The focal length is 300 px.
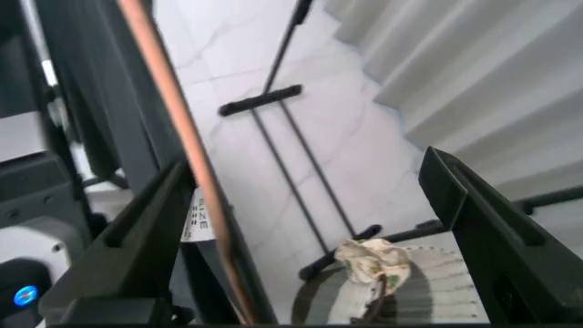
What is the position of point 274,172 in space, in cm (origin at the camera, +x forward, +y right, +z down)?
(119.9, -6.2, 3.5)

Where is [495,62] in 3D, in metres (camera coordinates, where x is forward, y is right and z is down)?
(1.014, 0.717, -0.355)

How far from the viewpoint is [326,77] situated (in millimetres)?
1468

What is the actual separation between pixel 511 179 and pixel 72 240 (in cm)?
129.3

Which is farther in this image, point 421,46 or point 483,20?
point 421,46

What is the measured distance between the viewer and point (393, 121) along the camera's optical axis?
1.499 metres

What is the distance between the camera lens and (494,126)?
106.9cm

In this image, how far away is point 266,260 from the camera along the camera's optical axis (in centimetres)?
107.1

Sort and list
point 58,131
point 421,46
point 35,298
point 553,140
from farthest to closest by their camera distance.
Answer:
point 421,46 > point 553,140 > point 58,131 > point 35,298

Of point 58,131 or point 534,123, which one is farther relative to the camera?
point 534,123

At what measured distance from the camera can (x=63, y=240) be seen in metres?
0.297

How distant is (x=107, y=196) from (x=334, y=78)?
1.127 meters

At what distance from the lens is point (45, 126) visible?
322mm

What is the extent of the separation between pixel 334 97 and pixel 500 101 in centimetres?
67.7

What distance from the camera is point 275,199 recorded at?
116.3 centimetres

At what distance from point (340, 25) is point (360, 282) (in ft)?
4.247

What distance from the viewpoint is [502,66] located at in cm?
99.3

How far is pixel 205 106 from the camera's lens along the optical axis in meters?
1.206

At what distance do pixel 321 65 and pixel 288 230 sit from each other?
852 millimetres

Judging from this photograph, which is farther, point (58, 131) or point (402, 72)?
point (402, 72)

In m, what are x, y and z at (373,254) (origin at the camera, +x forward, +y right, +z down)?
(0.690, 0.198, 0.213)

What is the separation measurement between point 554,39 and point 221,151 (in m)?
1.140

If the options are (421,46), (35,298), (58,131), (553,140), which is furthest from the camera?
(421,46)
